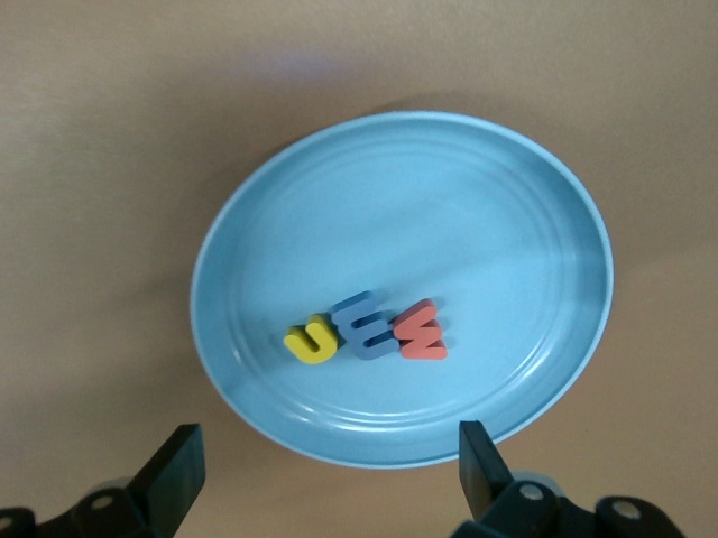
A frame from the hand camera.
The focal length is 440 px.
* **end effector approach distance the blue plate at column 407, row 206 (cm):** 4.5
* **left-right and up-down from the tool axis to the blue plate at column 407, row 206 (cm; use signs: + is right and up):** [3.2, 8.4]
